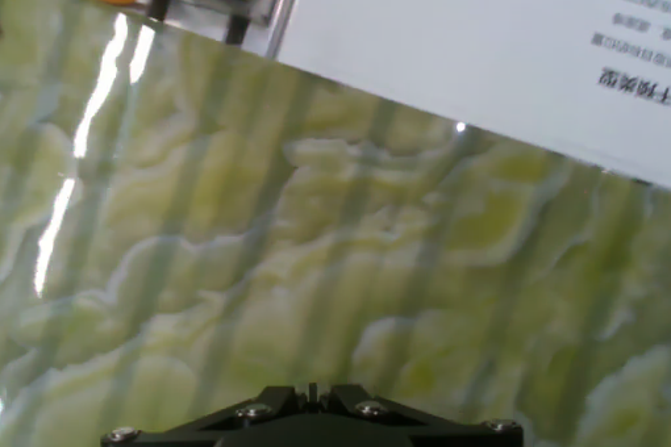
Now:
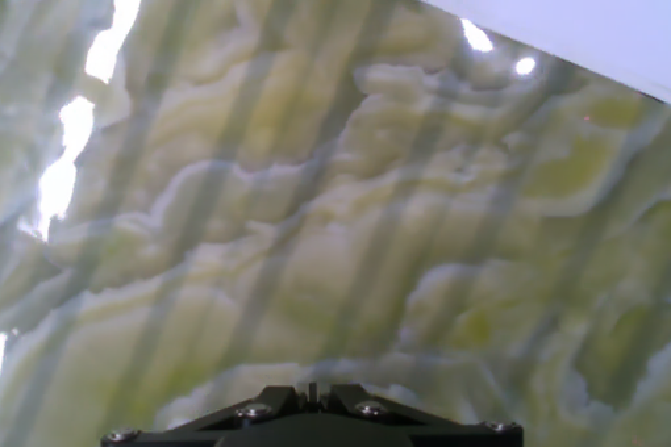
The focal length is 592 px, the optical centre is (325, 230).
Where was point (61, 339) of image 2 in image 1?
[29, 415]
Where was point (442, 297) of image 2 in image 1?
[383, 350]
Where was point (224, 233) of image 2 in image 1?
[176, 303]
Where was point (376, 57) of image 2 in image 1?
[303, 133]
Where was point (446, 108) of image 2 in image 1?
[369, 174]
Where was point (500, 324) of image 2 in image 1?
[440, 371]
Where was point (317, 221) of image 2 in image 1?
[262, 286]
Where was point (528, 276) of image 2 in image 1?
[461, 324]
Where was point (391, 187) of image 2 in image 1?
[327, 249]
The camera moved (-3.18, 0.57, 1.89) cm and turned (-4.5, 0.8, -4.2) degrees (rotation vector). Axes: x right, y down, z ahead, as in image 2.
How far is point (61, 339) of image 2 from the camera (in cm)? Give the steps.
In image 1: (29, 415)
Lens distortion: small
Without the rotation = (29, 415) rotated by (4.5, -0.8, 4.2) degrees = (14, 344)
Shift in x = 14 - 61 = -47 px
Pixels from centre = 14 - 325 = -311 px
Depth = (focal length × move right - pixels from centre × move ahead) / shift = (592 × (-3.18) - (-311) × 1.89) / (-47) = (-1882.56 - (-587.79)) / (-47) = -1294.77 / (-47) = 27.5 cm
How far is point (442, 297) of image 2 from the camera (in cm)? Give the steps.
In image 1: (383, 350)
Lens distortion: small
Without the rotation = (383, 350) rotated by (4.5, -0.8, 4.2) degrees = (367, 306)
Shift in x = 367 - 442 = -75 px
Pixels from centre = 367 - 325 = 42 px
Depth = (focal length × move right - pixels from centre × move ahead) / shift = (592 × (-3.18) - 42 × 1.89) / (-75) = (-1882.56 - 79.38) / (-75) = -1961.94 / (-75) = 26.2 cm
